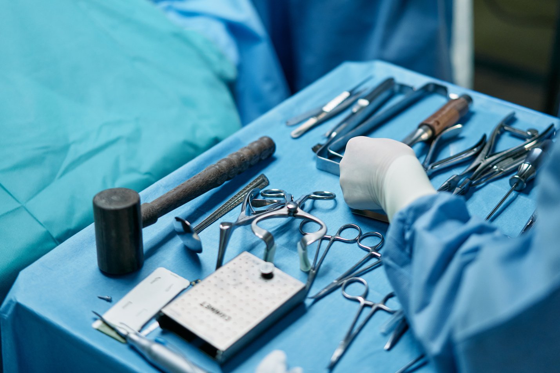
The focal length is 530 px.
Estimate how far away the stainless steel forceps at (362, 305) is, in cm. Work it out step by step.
Edges: (348, 278), (332, 368)
True size across the view ~ 12.2 cm
Apparent size = sqrt((348 - 332)**2 + (368 - 278)**2) = 91 px
Distance from the camera = focal length * true size / apparent size = 530 * 12.2 / 91 = 71.1 cm
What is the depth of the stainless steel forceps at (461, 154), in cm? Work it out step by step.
Edges: (422, 163), (486, 136)
True size across the view ~ 13.3 cm
Apparent size = sqrt((486 - 422)**2 + (163 - 136)**2) = 69 px
Distance from the camera = focal length * true size / apparent size = 530 * 13.3 / 69 = 102.2 cm
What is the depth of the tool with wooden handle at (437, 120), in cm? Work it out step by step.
Edges: (408, 146), (471, 97)
True size across the view ~ 16.2 cm
Apparent size = sqrt((471 - 408)**2 + (146 - 97)**2) = 80 px
Distance from the camera = focal length * true size / apparent size = 530 * 16.2 / 80 = 107.3 cm
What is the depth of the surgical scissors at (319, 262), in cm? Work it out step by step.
Edges: (305, 221), (306, 287)
True size across the view ~ 10.2 cm
Apparent size = sqrt((306 - 305)**2 + (287 - 221)**2) = 66 px
Distance from the camera = focal length * true size / apparent size = 530 * 10.2 / 66 = 81.9 cm
